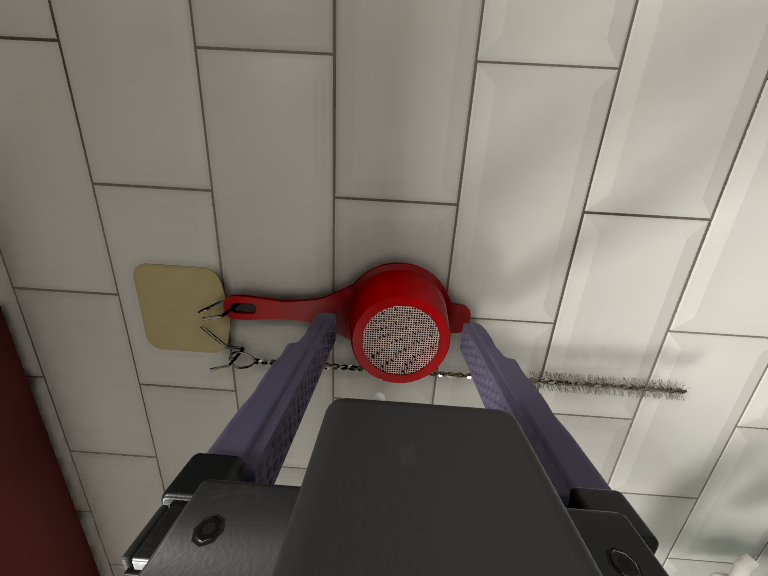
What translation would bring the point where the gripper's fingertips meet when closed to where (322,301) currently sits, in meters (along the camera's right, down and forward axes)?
(-0.047, -0.016, 0.014)

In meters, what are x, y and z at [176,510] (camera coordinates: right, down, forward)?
(-0.042, 0.045, 0.058)

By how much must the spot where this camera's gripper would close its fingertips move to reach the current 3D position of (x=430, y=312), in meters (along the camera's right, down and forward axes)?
(0.015, -0.012, -0.019)

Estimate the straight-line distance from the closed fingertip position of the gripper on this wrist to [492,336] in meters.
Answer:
0.07

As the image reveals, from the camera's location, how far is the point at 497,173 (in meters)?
0.16

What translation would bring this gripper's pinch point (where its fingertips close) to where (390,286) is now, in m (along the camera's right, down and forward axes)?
(-0.005, -0.026, -0.012)

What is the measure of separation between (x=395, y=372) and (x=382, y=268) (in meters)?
0.06

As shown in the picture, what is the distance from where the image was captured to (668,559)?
252 mm

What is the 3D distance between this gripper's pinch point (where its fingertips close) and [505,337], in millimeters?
78

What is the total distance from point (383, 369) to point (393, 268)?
60 millimetres

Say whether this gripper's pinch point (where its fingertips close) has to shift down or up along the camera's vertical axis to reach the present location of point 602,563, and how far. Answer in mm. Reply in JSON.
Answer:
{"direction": "down", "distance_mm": 19}

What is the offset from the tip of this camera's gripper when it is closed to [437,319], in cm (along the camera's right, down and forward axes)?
(1.9, -0.9, -1.8)

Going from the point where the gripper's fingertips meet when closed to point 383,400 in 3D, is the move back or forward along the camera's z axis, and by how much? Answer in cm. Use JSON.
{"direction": "back", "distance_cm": 11.6}

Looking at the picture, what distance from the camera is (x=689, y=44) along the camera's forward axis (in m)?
0.14

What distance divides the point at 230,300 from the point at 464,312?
0.483ft

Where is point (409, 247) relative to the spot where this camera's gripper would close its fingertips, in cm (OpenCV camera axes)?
(0.7, -5.0, 1.0)

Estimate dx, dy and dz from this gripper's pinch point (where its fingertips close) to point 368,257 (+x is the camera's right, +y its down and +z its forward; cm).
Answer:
(-1.8, -4.4, 1.3)

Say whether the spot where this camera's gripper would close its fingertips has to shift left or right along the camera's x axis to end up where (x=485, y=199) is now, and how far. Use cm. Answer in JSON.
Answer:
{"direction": "right", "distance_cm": 5.0}

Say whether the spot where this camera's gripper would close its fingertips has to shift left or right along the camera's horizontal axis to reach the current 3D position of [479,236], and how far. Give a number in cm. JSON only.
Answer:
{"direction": "right", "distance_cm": 4.9}

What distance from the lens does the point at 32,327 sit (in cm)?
20.5
